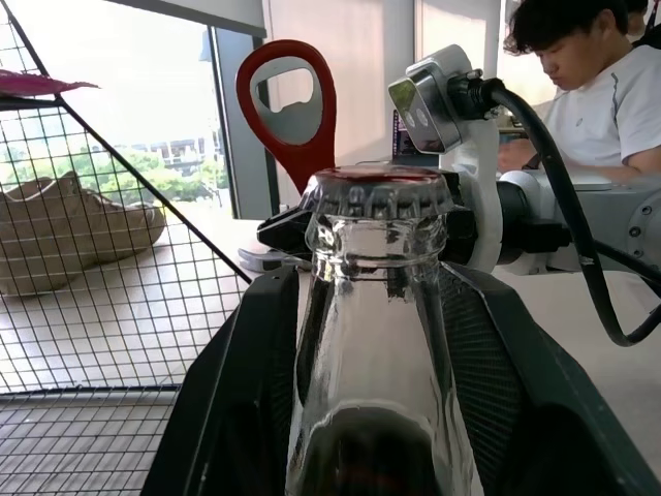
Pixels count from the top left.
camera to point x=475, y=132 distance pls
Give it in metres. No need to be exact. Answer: That's 0.19 metres.
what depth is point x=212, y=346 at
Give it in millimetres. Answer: 68 millimetres or so.
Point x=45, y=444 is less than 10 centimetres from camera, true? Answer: no
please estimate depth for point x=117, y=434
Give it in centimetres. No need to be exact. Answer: About 25 centimetres from the camera.
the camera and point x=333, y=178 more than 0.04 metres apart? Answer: yes
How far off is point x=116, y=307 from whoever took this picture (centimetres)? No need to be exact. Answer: About 43 centimetres from the camera.
